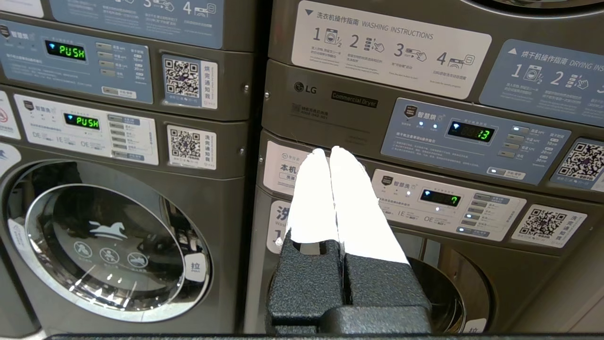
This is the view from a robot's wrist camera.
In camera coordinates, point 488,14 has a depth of 426 mm.
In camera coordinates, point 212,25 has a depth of 510 mm.
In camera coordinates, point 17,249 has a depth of 834 mm.
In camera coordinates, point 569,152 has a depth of 516 mm.
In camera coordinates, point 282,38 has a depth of 500 mm.
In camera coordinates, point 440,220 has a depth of 601 mm.
